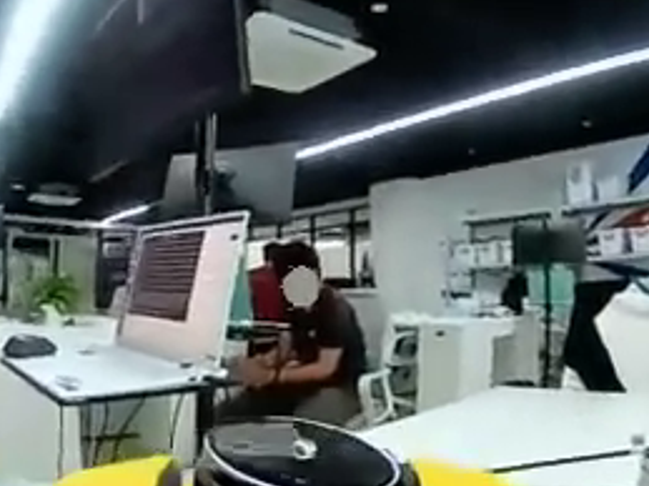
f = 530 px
[request] Tell me if the point at (216, 306) is farther away than the point at (527, 251).
[reply] No.
[request] Find the depth of the point at (224, 397). (Unit: m) Round it.
[reply] ~2.3 meters.
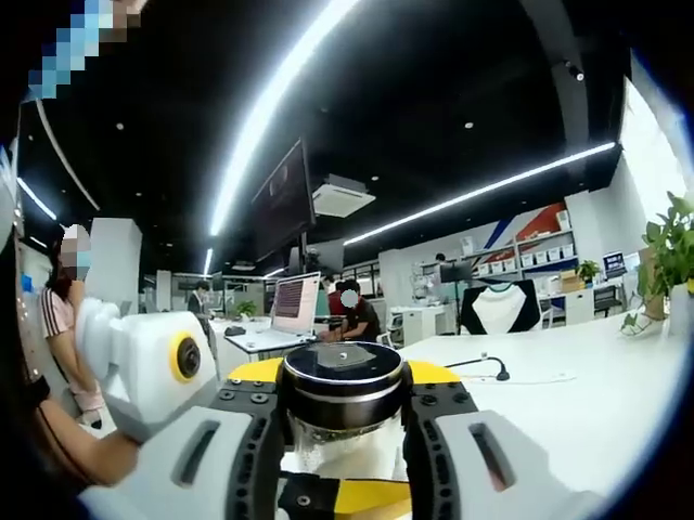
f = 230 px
[request] Tell me if the point at (220, 251) is farther away than the point at (322, 121).
[reply] Yes.
[request] Find the depth of the point at (251, 178). (Unit: m) Round it.
[reply] ~2.9 meters.
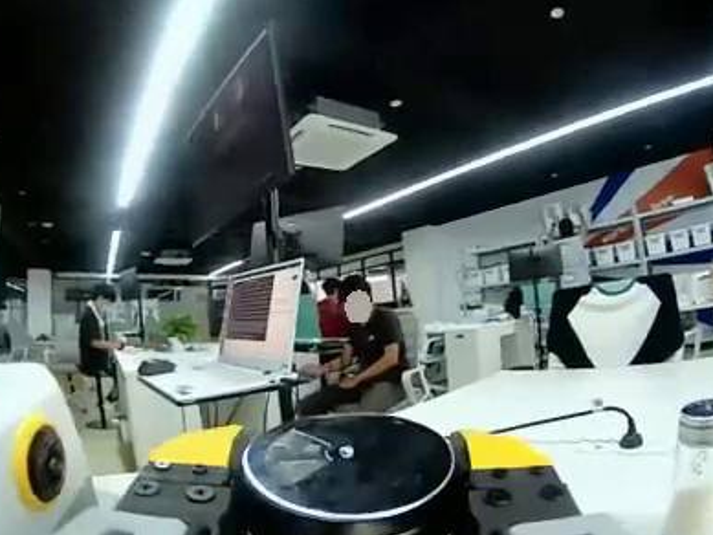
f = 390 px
[request] Tell me if the point at (572, 103) is farther away than the point at (138, 330).
[reply] No.
[request] Find the depth of the point at (109, 8). (Unit: m) Round it.
[reply] ~1.6 meters.
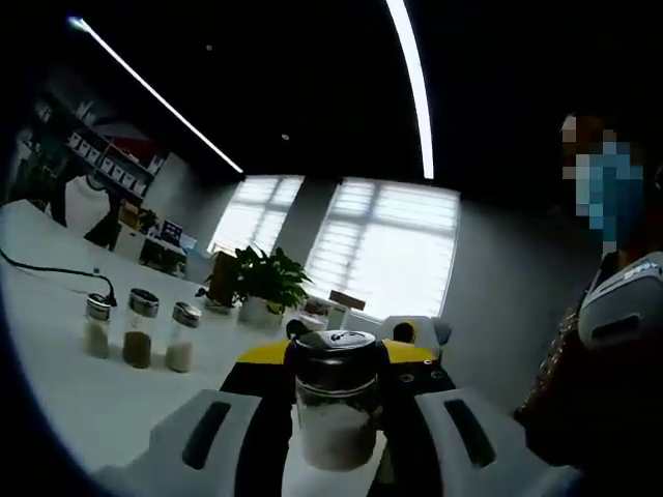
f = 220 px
[request] Tell me if the point at (274, 278) is farther away than the point at (204, 187).
[reply] No.
[request] Find the depth of the point at (327, 242). (Unit: m) Round it.
[reply] ~2.9 meters.
